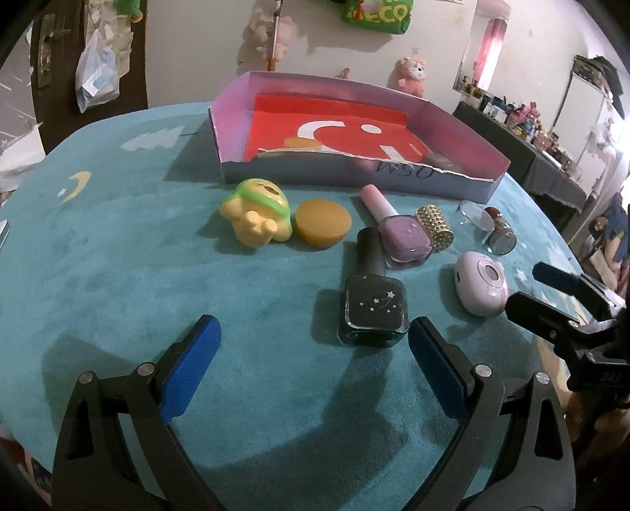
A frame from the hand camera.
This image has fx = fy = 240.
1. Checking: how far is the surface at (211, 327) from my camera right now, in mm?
100 millimeters.
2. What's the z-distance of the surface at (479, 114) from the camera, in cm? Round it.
99 centimeters.
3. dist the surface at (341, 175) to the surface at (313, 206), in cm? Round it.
5 centimeters.
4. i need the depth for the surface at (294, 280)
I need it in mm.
142 millimeters.
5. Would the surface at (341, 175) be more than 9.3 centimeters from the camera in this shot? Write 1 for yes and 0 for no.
1
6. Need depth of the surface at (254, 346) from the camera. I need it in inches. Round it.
4 inches.
